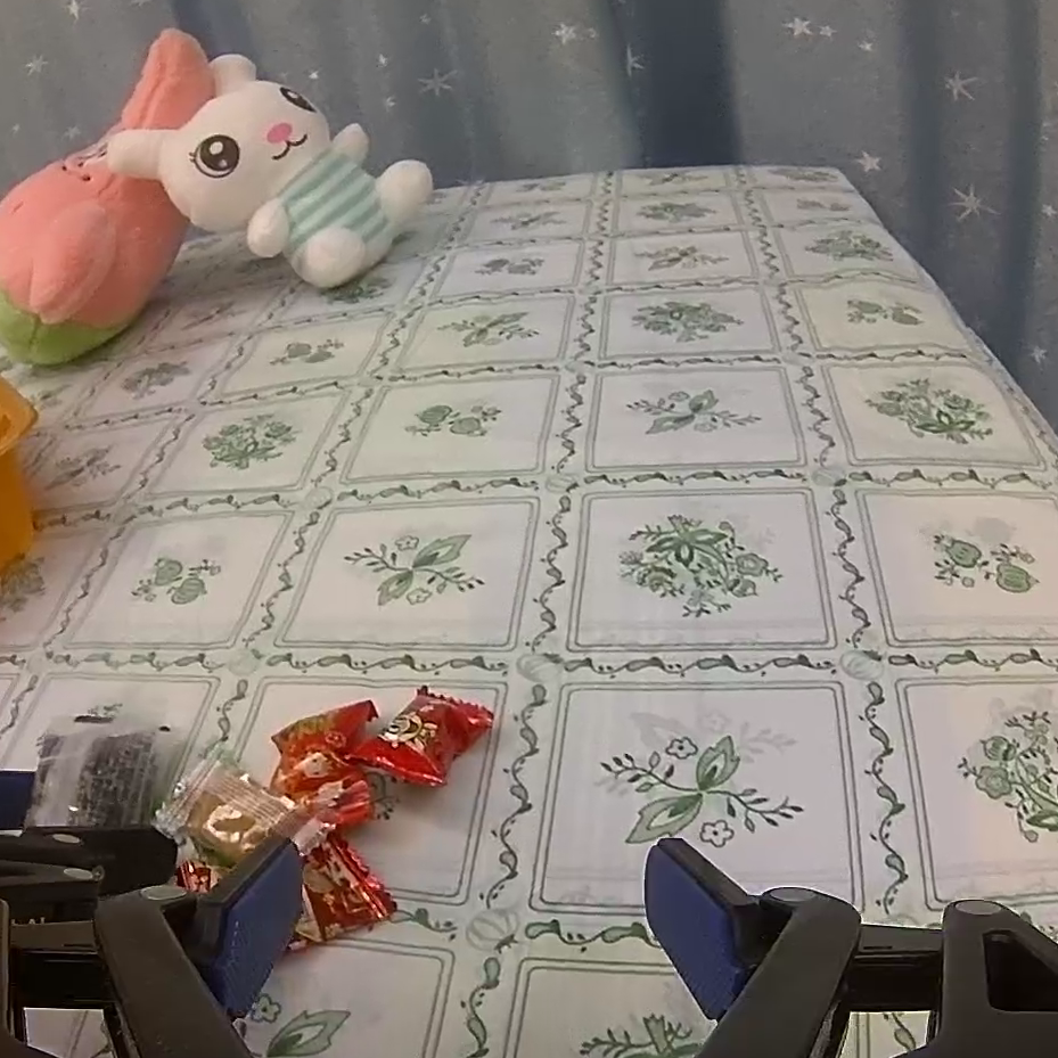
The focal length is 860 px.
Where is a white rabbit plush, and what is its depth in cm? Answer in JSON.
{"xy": [255, 163], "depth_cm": 44.3}
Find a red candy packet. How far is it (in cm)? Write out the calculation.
Position in the image: (419, 744)
Edge pixels: (399, 713), (448, 768)
Size in pixels = √((448 − 399)² + (768 − 713)²) = 74 px
Physical size ≈ 2.0 cm
Distance = focal length × physical size ÷ size in pixels = 860 × 2.0 ÷ 74 = 23.2 cm
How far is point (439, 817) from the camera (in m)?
0.233
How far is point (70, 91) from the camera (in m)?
0.747
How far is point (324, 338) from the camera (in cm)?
44.8
